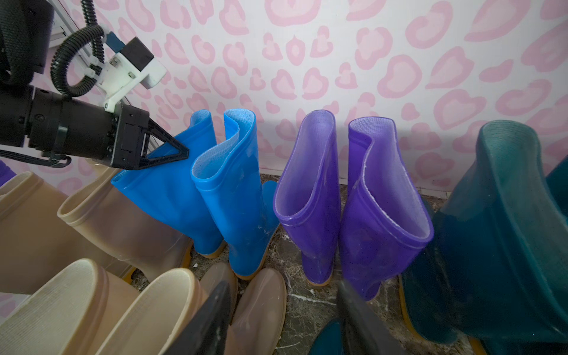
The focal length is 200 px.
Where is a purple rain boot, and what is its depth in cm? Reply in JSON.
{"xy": [306, 196], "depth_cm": 19.2}
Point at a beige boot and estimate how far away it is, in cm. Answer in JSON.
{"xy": [101, 213], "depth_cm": 27.8}
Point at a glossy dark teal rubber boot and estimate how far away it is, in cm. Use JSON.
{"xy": [486, 280], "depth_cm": 15.8}
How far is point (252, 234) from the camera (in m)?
0.358
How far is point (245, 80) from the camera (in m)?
0.474
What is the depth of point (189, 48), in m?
0.466
